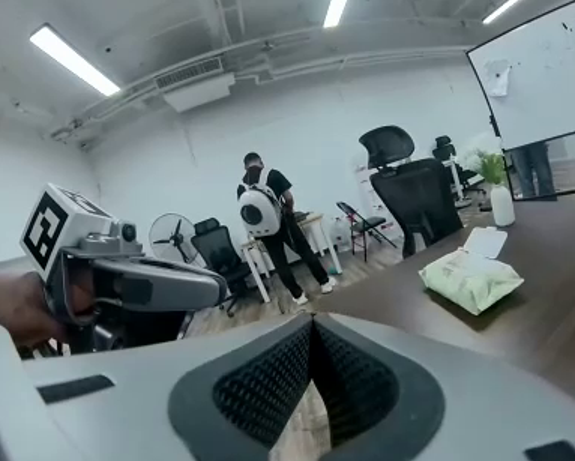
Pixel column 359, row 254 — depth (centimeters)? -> Approx. 299.1 centimeters
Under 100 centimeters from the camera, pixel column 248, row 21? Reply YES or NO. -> NO
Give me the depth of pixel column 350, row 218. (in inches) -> Approx. 119.2 inches
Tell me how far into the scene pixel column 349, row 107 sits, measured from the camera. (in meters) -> Approx. 3.273 meters
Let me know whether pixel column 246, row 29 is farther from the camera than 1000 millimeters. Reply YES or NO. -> YES
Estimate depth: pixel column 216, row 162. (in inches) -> Approx. 132.1 inches
